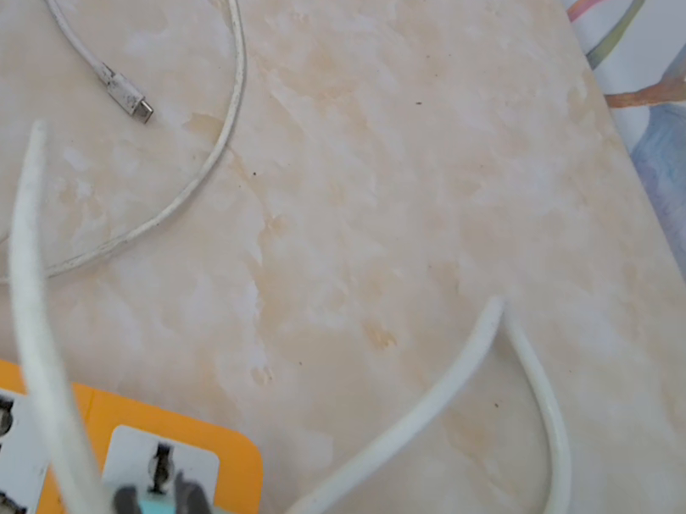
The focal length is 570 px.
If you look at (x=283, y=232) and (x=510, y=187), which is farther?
(x=510, y=187)

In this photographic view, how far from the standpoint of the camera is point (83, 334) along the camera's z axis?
19.5 cm

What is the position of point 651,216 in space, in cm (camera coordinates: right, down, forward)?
(15.9, -2.4, 38.5)

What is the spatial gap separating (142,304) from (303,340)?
6.8 centimetres

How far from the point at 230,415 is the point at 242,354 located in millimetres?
23

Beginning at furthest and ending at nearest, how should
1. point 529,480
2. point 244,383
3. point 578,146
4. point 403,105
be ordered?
point 578,146, point 403,105, point 529,480, point 244,383

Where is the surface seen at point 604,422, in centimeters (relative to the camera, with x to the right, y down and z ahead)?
(10.5, 6.6, 30.6)

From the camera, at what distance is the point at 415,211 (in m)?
0.300

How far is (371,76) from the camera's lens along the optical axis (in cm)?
32.3

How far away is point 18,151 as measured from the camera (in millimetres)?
204

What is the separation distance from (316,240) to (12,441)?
15.6cm

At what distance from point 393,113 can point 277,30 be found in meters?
0.074

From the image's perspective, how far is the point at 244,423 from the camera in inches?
8.52

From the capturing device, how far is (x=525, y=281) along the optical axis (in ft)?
1.042

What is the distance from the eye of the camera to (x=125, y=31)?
0.253 metres

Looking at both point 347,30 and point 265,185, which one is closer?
point 265,185

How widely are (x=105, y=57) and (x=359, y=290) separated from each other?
0.501 ft

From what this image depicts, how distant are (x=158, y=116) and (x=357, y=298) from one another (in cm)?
11.6

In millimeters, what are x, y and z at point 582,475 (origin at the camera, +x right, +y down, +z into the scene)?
(90, 82, 288)

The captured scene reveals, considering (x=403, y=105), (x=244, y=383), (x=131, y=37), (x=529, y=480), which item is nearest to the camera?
(x=244, y=383)

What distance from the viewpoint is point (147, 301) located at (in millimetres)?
213

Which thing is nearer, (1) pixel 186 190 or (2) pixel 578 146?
(1) pixel 186 190

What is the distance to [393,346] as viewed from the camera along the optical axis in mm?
264
